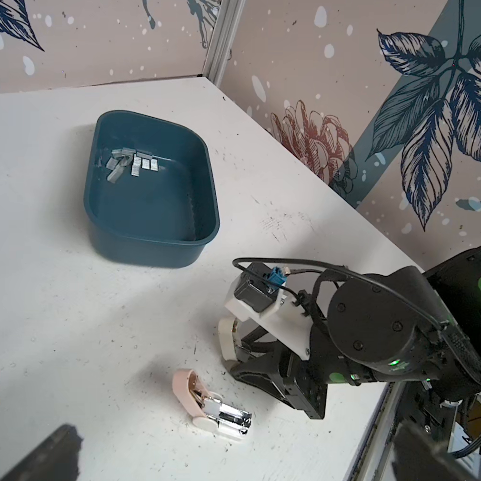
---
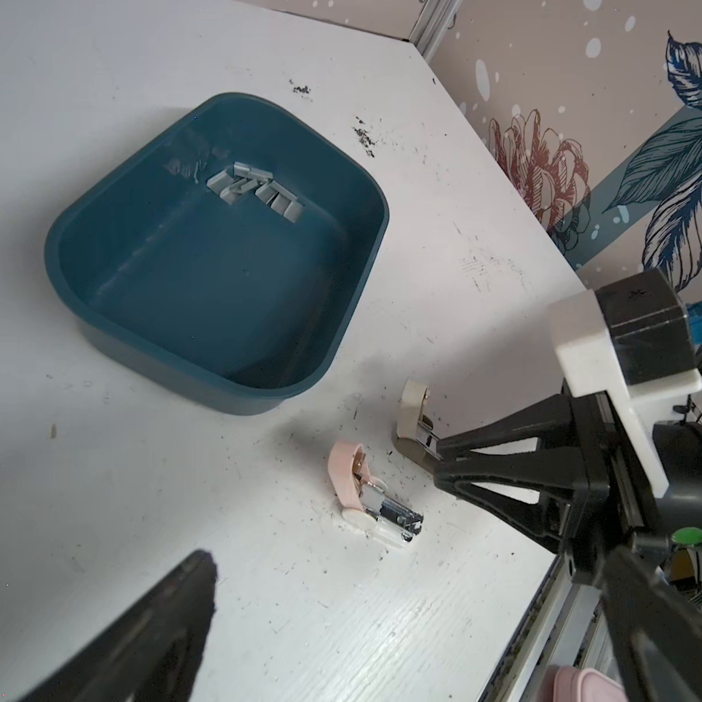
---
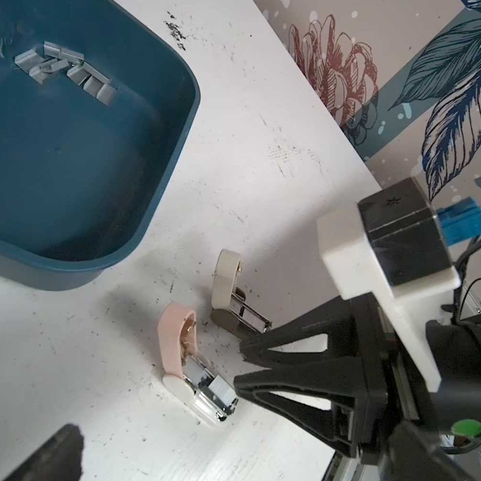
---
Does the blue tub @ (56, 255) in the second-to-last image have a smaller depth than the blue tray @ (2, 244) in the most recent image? No.
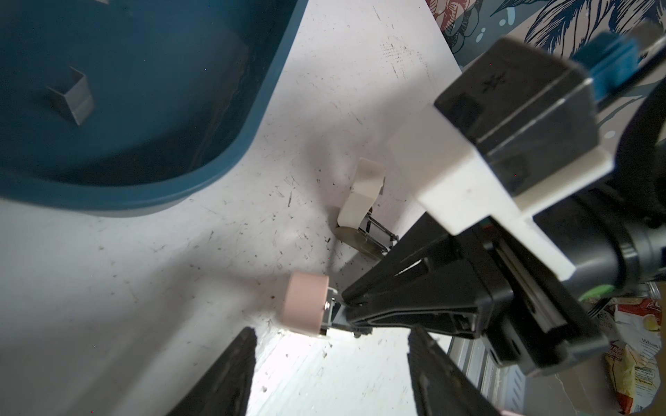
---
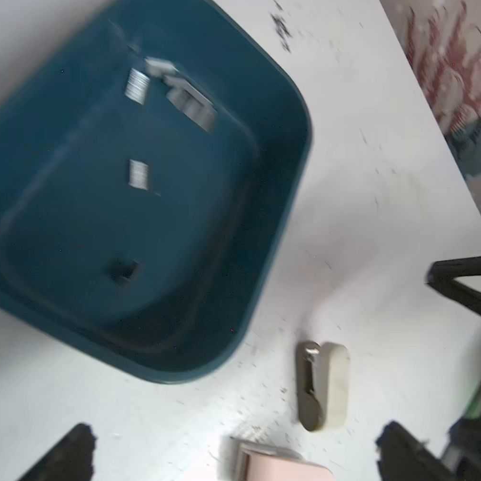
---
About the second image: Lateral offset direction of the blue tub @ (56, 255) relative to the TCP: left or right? left
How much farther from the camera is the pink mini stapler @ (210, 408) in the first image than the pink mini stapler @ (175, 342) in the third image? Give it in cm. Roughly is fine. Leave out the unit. 13
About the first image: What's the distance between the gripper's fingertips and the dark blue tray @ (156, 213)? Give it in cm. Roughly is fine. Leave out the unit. 41
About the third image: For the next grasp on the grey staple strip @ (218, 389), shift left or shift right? left
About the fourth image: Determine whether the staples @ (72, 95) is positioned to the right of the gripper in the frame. No.
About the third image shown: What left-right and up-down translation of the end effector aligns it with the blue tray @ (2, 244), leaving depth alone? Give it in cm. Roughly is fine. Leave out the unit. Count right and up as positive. [-11, 2]
